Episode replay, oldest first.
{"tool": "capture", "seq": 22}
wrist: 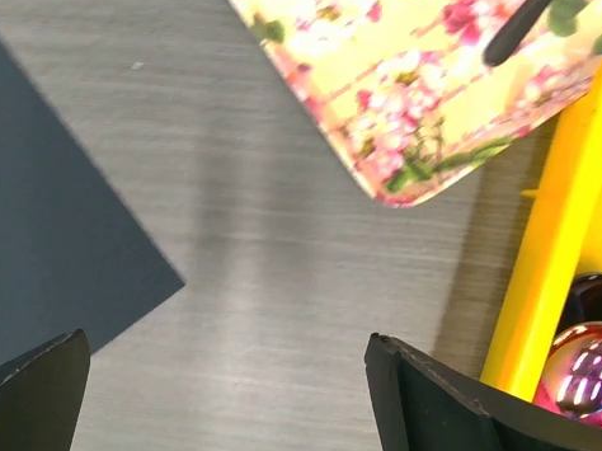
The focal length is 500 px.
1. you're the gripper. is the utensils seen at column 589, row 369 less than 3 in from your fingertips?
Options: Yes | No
No
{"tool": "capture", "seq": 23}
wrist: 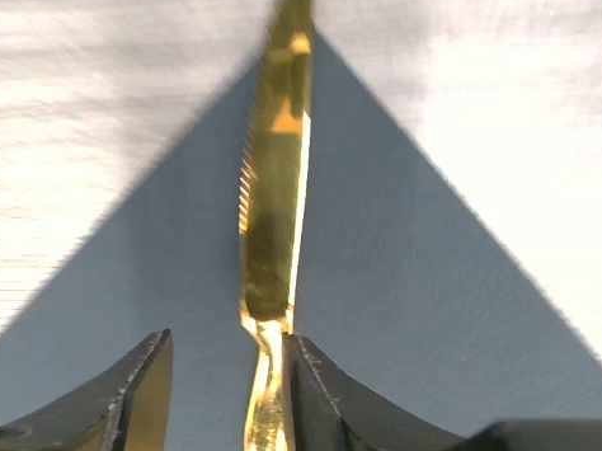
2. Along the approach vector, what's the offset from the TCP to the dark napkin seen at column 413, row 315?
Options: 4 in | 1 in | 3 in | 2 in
1 in
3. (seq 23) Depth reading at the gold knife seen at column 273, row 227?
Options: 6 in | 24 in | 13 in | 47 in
6 in
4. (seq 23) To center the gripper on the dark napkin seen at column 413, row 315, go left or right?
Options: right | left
right
